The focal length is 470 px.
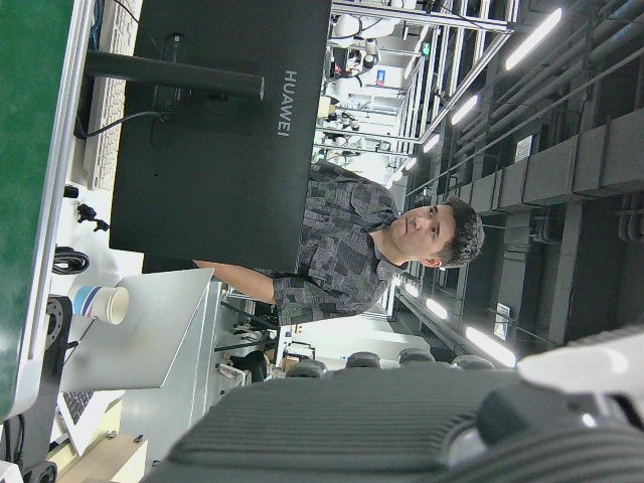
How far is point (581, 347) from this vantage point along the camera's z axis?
89mm

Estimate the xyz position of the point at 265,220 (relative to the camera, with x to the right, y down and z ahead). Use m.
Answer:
(-0.095, -0.039, 0.763)

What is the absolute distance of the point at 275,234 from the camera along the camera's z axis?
76.5cm

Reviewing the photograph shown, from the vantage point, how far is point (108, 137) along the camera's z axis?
31.95 inches

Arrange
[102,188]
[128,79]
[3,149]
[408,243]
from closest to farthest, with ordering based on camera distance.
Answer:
[3,149] < [128,79] < [102,188] < [408,243]

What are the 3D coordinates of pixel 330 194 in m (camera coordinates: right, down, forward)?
(0.018, -0.127, 1.178)

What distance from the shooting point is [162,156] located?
772 mm

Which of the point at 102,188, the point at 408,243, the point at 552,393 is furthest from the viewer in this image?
the point at 408,243

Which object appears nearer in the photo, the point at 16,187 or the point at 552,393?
the point at 552,393

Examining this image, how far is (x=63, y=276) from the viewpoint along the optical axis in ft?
2.557

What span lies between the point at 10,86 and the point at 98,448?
90.2 centimetres

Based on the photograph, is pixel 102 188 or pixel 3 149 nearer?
pixel 3 149

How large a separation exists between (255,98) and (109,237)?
0.352 metres

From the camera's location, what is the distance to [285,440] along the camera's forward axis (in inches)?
3.43

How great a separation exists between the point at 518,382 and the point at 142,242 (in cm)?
78.7

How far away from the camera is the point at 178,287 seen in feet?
2.922

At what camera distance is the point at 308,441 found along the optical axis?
8.6cm

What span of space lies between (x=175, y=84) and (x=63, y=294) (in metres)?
0.403

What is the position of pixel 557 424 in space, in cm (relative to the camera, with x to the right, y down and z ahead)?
(3.5, 2.7, 6.9)

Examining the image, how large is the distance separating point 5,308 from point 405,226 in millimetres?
904

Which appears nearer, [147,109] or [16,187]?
[16,187]

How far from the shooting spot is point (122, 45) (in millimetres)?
810

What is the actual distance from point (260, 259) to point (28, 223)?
48.4 centimetres
